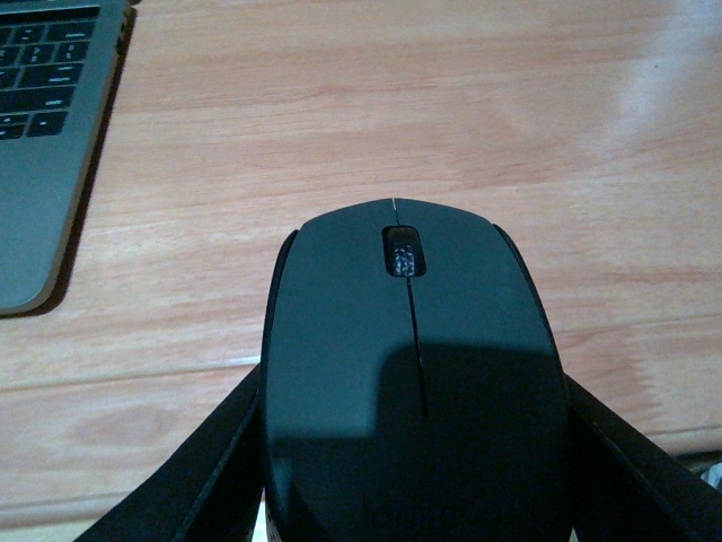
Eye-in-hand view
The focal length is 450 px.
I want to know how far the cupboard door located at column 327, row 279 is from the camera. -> not in frame
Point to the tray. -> not in the image
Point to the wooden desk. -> column 372, row 114
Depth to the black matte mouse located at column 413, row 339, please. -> roughly 0.081m
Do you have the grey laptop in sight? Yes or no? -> yes
